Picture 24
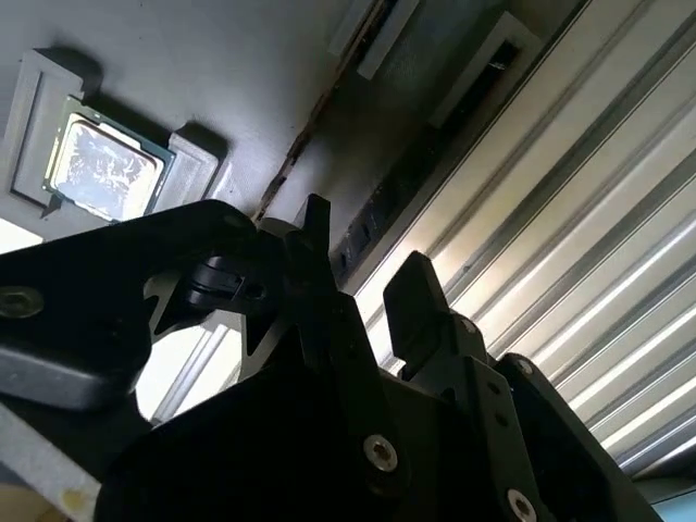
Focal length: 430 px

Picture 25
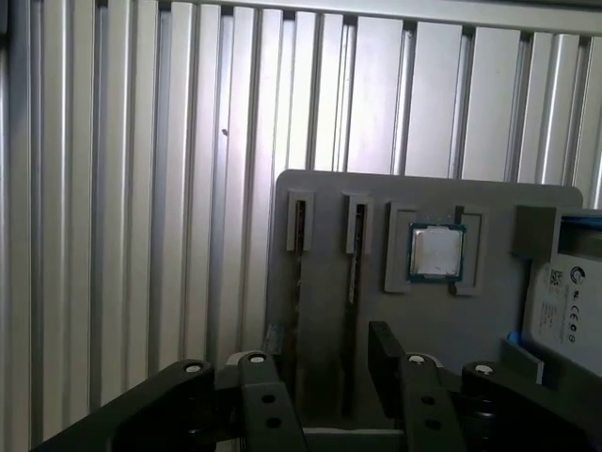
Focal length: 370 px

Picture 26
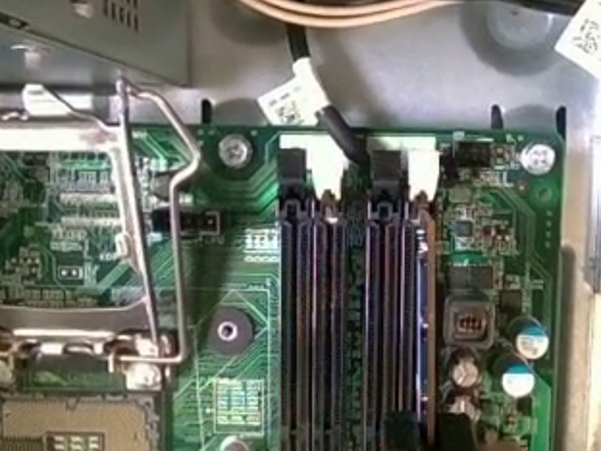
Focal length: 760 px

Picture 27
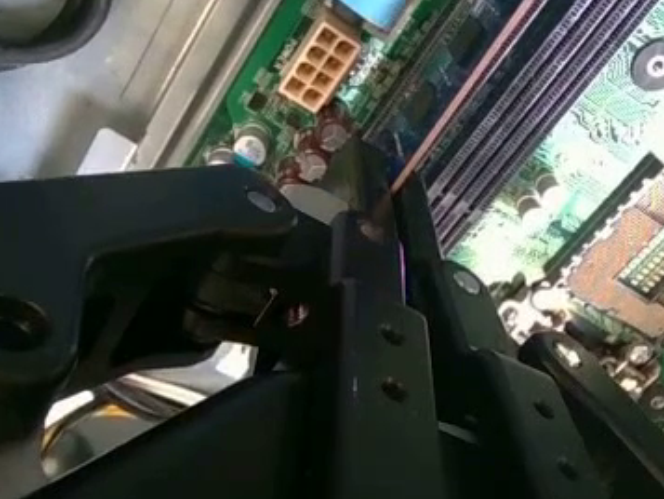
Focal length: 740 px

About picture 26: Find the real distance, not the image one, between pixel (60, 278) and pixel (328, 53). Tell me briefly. approx 3.3 in
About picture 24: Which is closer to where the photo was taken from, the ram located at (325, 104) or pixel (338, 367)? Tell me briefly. Pixel (338, 367) is closer.
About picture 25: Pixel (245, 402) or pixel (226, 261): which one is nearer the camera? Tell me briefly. Pixel (245, 402) is closest.
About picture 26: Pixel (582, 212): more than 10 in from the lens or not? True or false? False.
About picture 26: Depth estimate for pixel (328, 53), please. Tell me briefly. 7.4 in.
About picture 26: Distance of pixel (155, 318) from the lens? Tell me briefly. The depth is 7.0 in.
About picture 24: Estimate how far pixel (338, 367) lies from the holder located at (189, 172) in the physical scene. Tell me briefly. That's roughly 4.1 in.
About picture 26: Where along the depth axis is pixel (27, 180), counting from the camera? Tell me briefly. Around 7.4 in.
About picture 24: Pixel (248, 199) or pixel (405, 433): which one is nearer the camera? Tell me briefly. Pixel (405, 433), I think.
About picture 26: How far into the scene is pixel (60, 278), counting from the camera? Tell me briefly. 7.5 in or so.
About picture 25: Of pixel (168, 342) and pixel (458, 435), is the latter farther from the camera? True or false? False.
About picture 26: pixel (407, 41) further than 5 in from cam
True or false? True.
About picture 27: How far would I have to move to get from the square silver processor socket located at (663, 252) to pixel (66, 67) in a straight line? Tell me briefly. 6.3 in
